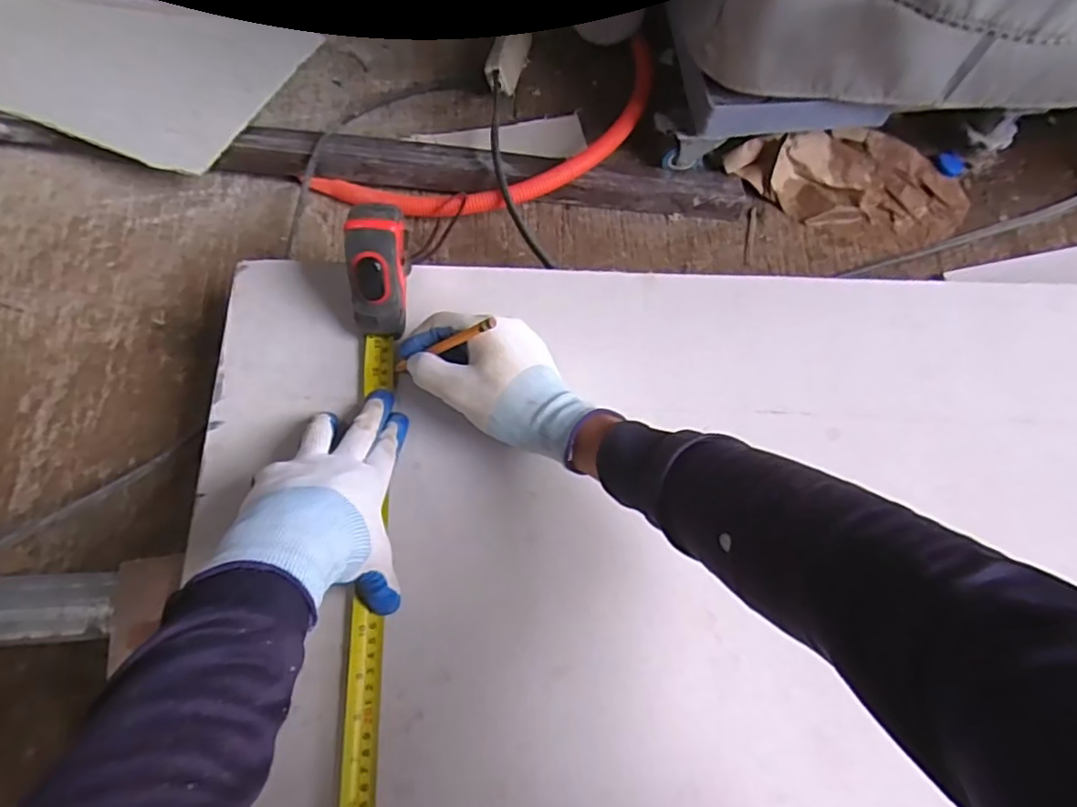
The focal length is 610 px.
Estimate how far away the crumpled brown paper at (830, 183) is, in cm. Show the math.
Edges: (744, 141), (959, 227)
Actual span ≈ 26.4 cm
Span in the image = √((959 − 744)² + (227 − 141)²) = 232 px
Distance from the camera = focal length × actual span / span in the image = 610 × 26.4 / 232 = 69.4 cm
